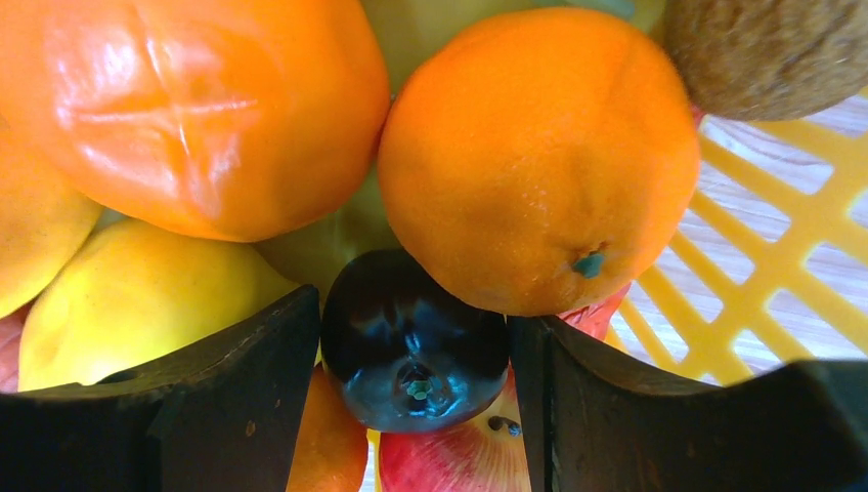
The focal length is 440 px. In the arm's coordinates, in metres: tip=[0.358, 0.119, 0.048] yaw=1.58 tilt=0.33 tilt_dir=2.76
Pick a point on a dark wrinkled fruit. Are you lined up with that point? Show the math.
Dark wrinkled fruit: at (414, 345)
Spot straight below the gripper: (412, 296)
Error right in the image ≈ -0.002 m
Error up in the image ≈ 0.005 m, ignoring height (the point only appears below the landing spot because of the viewpoint)
Image right, in the arm's axes = (cos(yaw), sin(yaw)) = (cos(1.58), sin(1.58)) = (-0.009, 1.000)
Image up, in the arm's axes = (-sin(yaw), cos(yaw)) = (-1.000, -0.009)
Move = error right × image right + error up × image up = -0.002 × (-0.009, 1.000) + 0.005 × (-1.000, -0.009) = (-0.005, -0.002) m
New position = tip + move = (0.358, 0.119) + (-0.005, -0.002) = (0.353, 0.117) m
Distance to move = √((-0.005)² + (-0.002)²) = 0.005 m
Lined up (within 0.02 m)? 0.005 < 0.02, so yes
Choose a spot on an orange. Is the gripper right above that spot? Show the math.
Orange: at (537, 161)
Spot straight below the gripper: (412, 296)
Error right in the image ≈ 0.022 m
Error up in the image ≈ 0.064 m
Image right, in the arm's axes = (cos(yaw), sin(yaw)) = (cos(1.58), sin(1.58)) = (-0.009, 1.000)
Image up, in the arm's axes = (-sin(yaw), cos(yaw)) = (-1.000, -0.009)
Move = error right × image right + error up × image up = 0.022 × (-0.009, 1.000) + 0.064 × (-1.000, -0.009) = (-0.064, 0.021) m
New position = tip + move = (0.358, 0.119) + (-0.064, 0.021) = (0.294, 0.140) m
Distance to move = √((-0.064)² + 0.021²) = 0.067 m
Lined up (within 0.02 m)? 0.067 ≥ 0.02, so no
